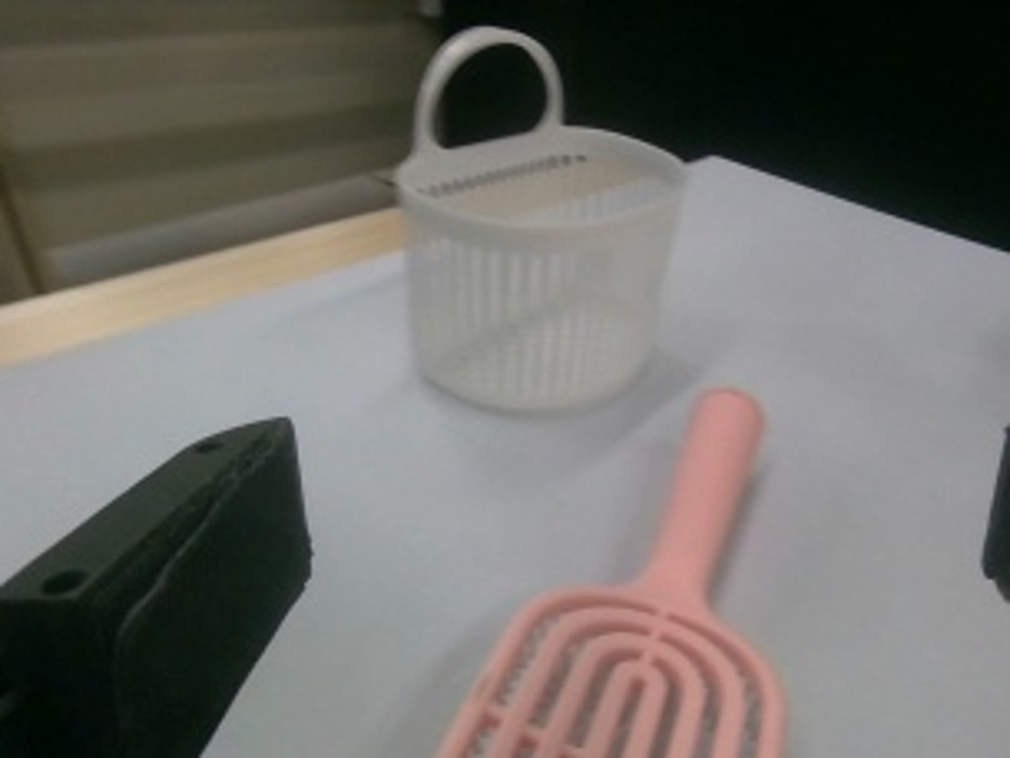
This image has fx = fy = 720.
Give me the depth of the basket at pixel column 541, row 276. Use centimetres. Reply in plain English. The basket at pixel column 541, row 276 appears at a camera distance of 27.0 cm.
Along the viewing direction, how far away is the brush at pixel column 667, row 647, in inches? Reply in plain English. In camera coordinates, the brush at pixel column 667, row 647 has a depth of 7.6 in.
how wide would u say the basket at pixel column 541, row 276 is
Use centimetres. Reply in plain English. The width across the basket at pixel column 541, row 276 works out to 11.6 cm.
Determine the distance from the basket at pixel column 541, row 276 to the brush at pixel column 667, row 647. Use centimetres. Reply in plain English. The direct distance between the basket at pixel column 541, row 276 and the brush at pixel column 667, row 647 works out to 14.2 cm.
